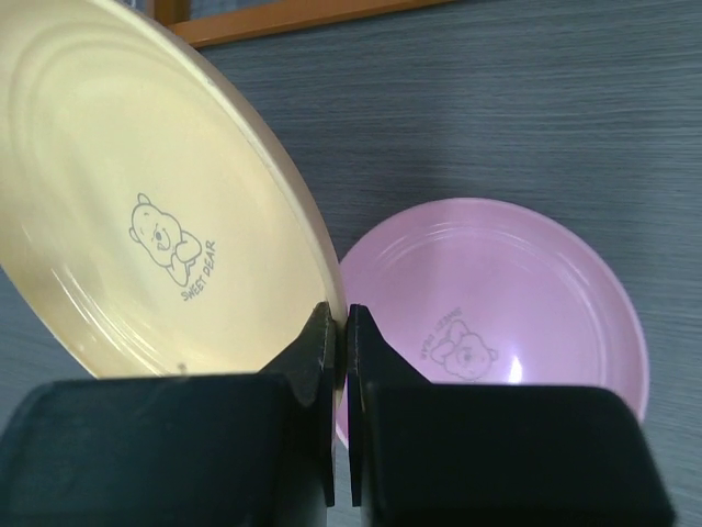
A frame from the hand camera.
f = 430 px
How far away does the point at (270,243) sit from the point where this was shot, in cm? Round it. Say it as you would aloud.
Answer: Fifteen centimetres
Guess how far the point at (597,110) is from the lens. I need it in cm. Round it. Say it as you would aloud.
Answer: Twenty-seven centimetres
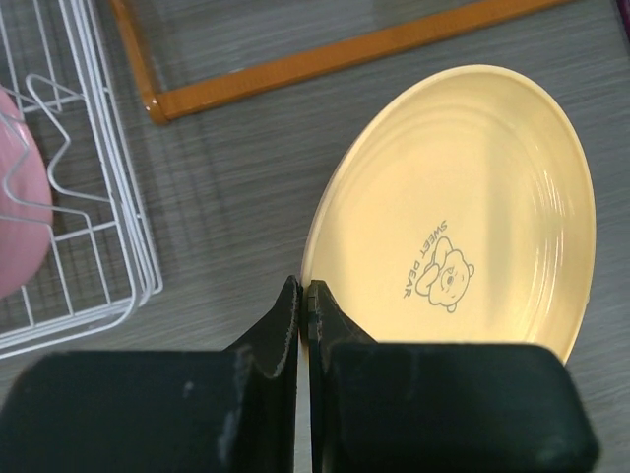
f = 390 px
How far away does the point at (220,193) sit from the point where this was shot, in cm? Round it. Say it as you would aloud.
Answer: Thirty-four centimetres
Guess how far the point at (141,52) is from the lens. I need it in cm. Round it. Say it as you would aloud.
Answer: Thirty-one centimetres
